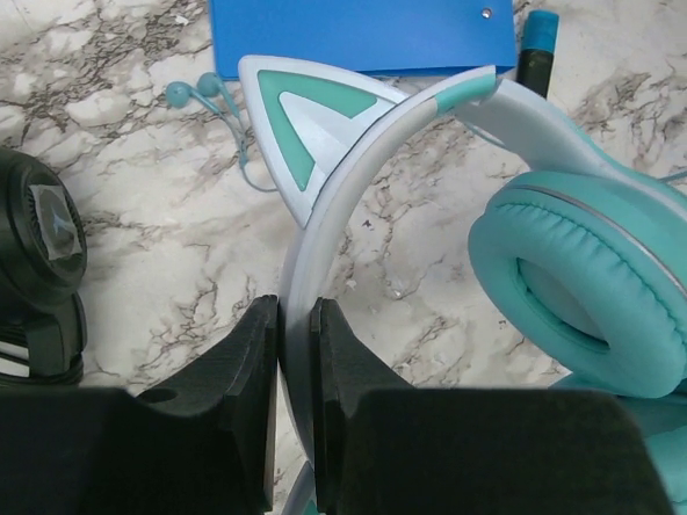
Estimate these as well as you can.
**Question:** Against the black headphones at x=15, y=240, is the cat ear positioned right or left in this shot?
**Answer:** right

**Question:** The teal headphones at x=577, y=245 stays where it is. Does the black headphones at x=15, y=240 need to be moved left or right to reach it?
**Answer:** right

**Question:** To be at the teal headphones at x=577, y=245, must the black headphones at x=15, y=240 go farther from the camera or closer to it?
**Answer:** closer

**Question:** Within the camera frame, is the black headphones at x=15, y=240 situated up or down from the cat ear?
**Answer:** down

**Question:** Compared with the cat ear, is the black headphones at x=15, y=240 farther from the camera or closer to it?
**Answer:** farther

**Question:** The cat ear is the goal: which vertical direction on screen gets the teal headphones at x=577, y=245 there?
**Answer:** up

